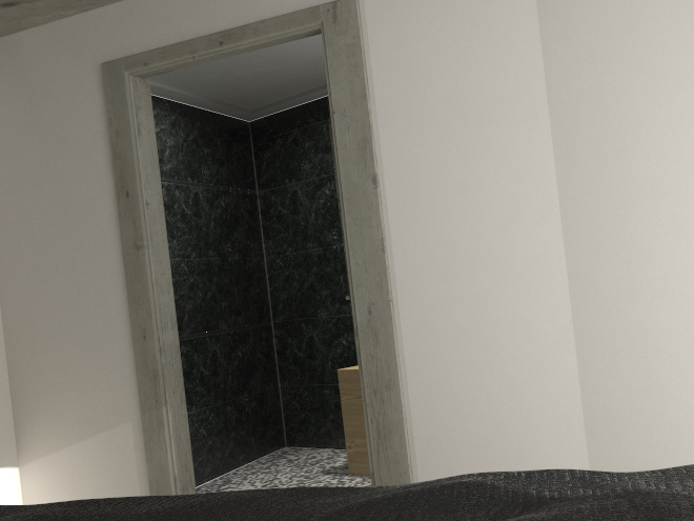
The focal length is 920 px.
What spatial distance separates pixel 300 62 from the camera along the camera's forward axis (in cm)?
635

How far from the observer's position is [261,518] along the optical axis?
208cm

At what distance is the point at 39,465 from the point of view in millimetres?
5160

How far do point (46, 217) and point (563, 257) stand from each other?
279cm

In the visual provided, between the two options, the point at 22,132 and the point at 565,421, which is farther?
the point at 22,132

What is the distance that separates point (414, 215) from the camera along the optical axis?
3.92m

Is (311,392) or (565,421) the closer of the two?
(565,421)

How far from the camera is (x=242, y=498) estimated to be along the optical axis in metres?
2.25

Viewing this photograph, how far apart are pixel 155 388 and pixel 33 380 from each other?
33.6 inches

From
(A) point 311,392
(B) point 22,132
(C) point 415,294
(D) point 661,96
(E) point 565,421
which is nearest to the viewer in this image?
(D) point 661,96

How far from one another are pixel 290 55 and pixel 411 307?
2770 millimetres

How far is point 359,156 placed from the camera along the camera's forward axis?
13.2 ft

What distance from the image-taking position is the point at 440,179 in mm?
3879

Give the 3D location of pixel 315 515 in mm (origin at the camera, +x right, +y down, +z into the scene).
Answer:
(-64, 540, 1974)

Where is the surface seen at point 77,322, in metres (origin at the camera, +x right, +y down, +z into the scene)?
(-1.36, 0.32, 4.98)

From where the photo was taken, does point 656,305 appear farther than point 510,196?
No

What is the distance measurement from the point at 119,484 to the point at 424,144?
2387 millimetres

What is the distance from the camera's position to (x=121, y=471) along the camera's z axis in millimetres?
4850

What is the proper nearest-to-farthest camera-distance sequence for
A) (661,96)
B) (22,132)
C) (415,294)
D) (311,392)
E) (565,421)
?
(661,96) < (565,421) < (415,294) < (22,132) < (311,392)

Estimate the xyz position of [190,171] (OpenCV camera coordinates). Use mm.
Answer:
(-1147, -669, 7171)

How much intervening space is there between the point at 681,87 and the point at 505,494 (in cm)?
211

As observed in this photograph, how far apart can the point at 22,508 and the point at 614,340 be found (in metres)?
2.18

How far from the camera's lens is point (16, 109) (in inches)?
203
